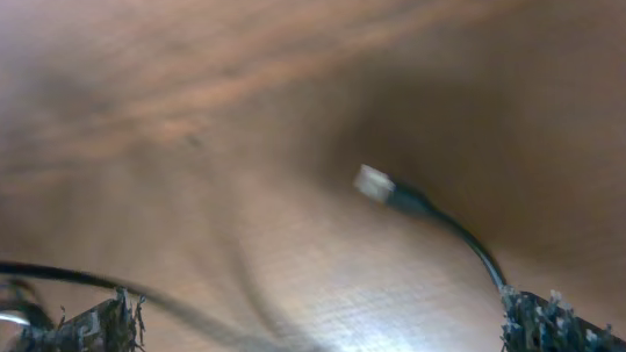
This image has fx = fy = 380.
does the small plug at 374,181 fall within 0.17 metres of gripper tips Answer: Yes
